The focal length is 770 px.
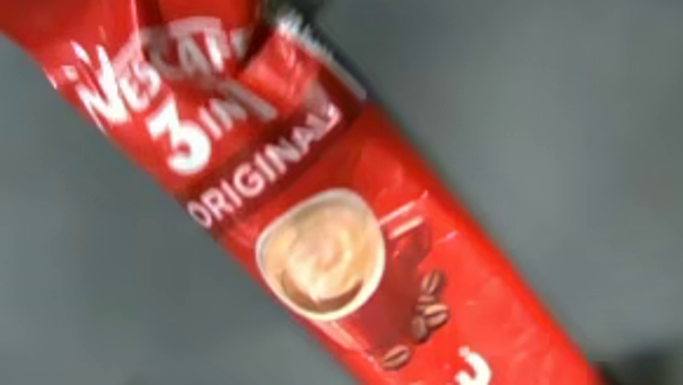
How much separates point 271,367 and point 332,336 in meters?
0.014

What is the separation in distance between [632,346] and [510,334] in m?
0.024

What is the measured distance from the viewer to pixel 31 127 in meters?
0.110

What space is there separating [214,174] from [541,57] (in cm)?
4.9

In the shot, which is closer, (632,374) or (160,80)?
(160,80)

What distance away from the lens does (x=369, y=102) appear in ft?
0.356

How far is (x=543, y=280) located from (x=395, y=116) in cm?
3.6

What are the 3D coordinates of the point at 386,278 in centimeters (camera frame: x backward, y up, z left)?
(-11.1, -1.2, -0.7)

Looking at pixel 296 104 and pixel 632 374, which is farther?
pixel 632 374

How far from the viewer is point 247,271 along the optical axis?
0.117 metres

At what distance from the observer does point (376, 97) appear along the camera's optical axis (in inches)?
4.32

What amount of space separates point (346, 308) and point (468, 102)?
0.035 m

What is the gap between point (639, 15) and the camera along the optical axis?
0.106 m

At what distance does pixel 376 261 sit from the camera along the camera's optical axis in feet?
0.362

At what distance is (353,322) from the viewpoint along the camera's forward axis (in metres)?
0.112

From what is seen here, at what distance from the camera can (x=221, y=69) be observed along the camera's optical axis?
10.2 centimetres

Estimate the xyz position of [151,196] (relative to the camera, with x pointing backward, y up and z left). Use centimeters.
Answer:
(-11.3, 0.0, 2.7)

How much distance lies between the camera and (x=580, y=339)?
0.401ft

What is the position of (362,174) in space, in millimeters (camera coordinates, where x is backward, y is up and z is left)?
(-107, 2, -3)
